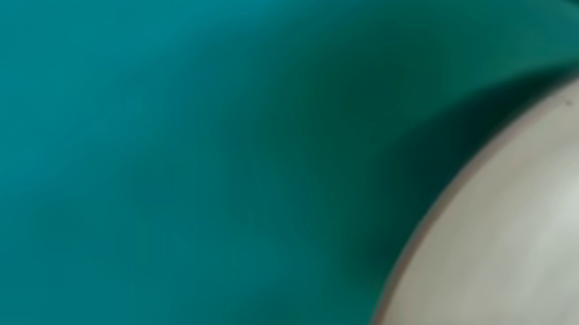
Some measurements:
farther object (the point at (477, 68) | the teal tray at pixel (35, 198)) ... The teal tray at pixel (35, 198).
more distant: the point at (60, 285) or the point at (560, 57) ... The point at (60, 285).
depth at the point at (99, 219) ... 6 in.
